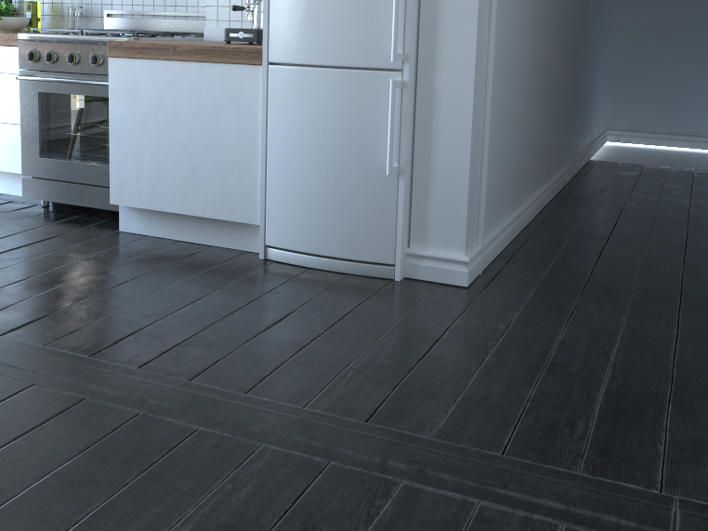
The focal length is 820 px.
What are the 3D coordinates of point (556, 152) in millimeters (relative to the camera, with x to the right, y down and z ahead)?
(1226, -680, 4930)

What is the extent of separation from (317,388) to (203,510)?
613mm

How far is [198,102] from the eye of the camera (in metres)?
3.39

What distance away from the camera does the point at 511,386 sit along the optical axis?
2.35 m

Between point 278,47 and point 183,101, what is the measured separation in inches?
20.5

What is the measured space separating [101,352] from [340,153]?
3.92ft

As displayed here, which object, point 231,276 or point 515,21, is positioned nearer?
point 231,276

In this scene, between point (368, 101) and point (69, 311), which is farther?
point (368, 101)

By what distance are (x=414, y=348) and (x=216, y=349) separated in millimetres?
604

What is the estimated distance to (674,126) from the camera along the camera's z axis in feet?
23.6

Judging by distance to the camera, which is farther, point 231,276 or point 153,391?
point 231,276

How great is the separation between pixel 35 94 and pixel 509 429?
2.96 metres

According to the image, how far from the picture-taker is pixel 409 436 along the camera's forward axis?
2050 mm

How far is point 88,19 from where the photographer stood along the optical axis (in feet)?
14.8

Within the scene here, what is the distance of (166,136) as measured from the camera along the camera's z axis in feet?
11.5

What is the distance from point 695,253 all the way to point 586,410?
73.6 inches

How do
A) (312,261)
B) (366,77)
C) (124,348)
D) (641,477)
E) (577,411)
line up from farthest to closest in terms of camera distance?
(312,261) > (366,77) > (124,348) > (577,411) > (641,477)

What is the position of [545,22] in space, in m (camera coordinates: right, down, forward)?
(1.00, -1.26, 4.14)

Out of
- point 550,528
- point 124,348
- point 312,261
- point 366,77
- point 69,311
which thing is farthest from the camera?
point 312,261

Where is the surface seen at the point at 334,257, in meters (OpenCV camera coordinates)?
(-0.08, -0.04, 3.28)

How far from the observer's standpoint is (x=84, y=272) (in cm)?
320

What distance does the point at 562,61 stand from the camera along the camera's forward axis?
4776mm

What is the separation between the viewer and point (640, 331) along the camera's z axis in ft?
9.15
